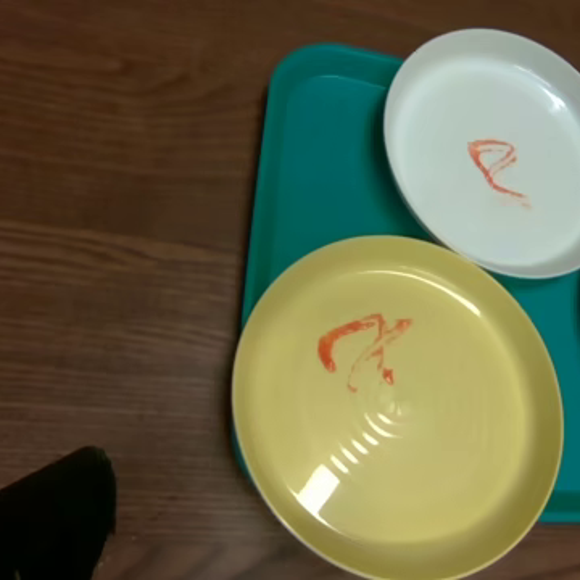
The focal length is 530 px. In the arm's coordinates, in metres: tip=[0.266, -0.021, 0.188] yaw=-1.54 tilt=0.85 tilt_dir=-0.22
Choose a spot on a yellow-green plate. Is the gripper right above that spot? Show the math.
Yellow-green plate: at (398, 397)
Where the gripper would land: (265, 481)
Gap right in the picture ≈ 0.072 m
Gap up in the picture ≈ 0.046 m
Picture right, in the arm's axes = (cos(yaw), sin(yaw)) = (cos(-1.54), sin(-1.54)) = (0.031, -1.000)
Picture up, in the arm's axes = (-sin(yaw), cos(yaw)) = (1.000, 0.031)
Move = gap right · picture right + gap up · picture up = 0.072 · (0.031, -1.000) + 0.046 · (1.000, 0.031) = (0.048, -0.071) m
New position = tip + move = (0.266, -0.021) + (0.048, -0.071) = (0.314, -0.092) m
Distance to move = √(0.048² + (-0.071)²) = 0.086 m
Lined up (within 0.02 m)? 0.086 ≥ 0.02, so no
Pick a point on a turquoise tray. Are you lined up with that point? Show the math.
Turquoise tray: at (326, 202)
Where the gripper would land: (265, 481)
Gap right in the picture ≈ 0.029 m
Gap up in the picture ≈ 0.168 m
Picture right, in the arm's axes = (cos(yaw), sin(yaw)) = (cos(-1.54), sin(-1.54)) = (0.031, -1.000)
Picture up, in the arm's axes = (-sin(yaw), cos(yaw)) = (1.000, 0.031)
Move = gap right · picture right + gap up · picture up = 0.029 · (0.031, -1.000) + 0.168 · (1.000, 0.031) = (0.169, -0.024) m
New position = tip + move = (0.266, -0.021) + (0.169, -0.024) = (0.435, -0.045) m
Distance to move = √(0.169² + (-0.024)²) = 0.171 m
Lined up (within 0.02 m)? 0.171 ≥ 0.02, so no
